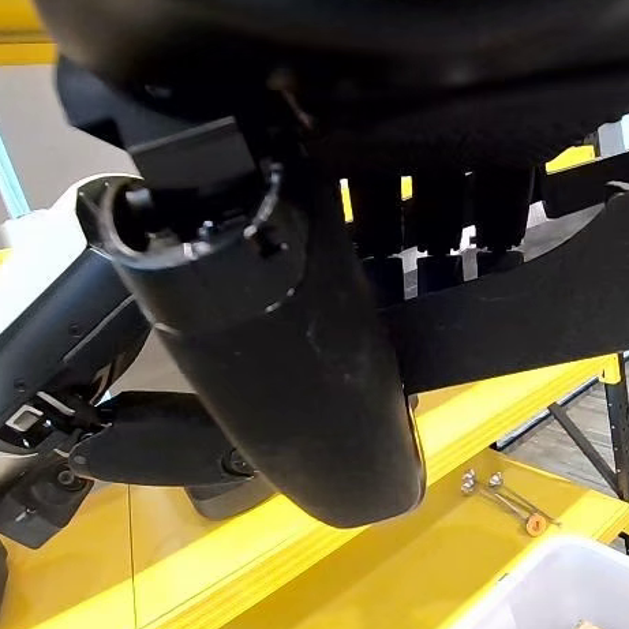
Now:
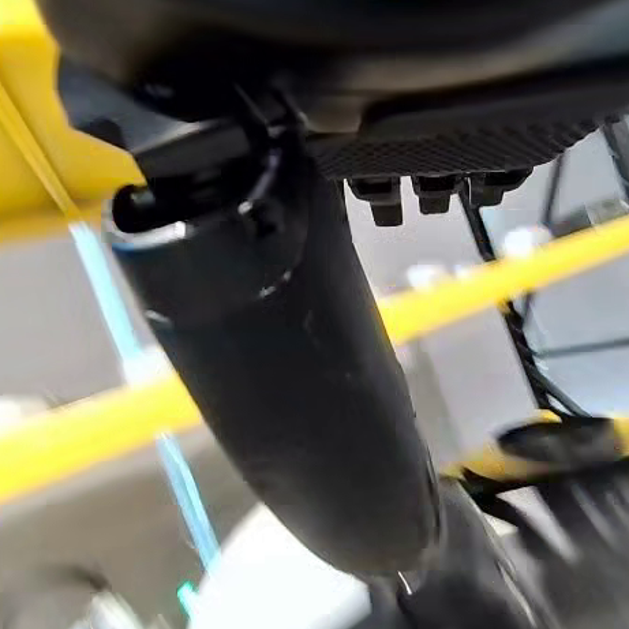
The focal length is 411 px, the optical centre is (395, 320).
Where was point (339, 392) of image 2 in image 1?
on the gripper
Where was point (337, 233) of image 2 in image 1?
on the gripper
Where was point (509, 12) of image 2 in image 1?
on the gripper
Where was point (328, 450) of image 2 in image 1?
on the gripper
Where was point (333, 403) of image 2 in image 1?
on the gripper
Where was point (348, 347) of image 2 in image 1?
on the gripper
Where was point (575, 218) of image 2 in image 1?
hidden
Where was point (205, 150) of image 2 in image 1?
on the gripper
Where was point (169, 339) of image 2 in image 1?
on the gripper
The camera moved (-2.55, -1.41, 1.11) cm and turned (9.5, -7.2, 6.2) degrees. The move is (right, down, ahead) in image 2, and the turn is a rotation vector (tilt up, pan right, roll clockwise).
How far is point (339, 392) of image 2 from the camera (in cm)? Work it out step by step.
Same point in image 1: it moves with the camera, so can't triangulate
Estimated depth ≈ 6.7 cm
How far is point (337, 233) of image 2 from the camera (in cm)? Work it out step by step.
Same point in image 1: it moves with the camera, so can't triangulate
Estimated depth ≈ 6.1 cm
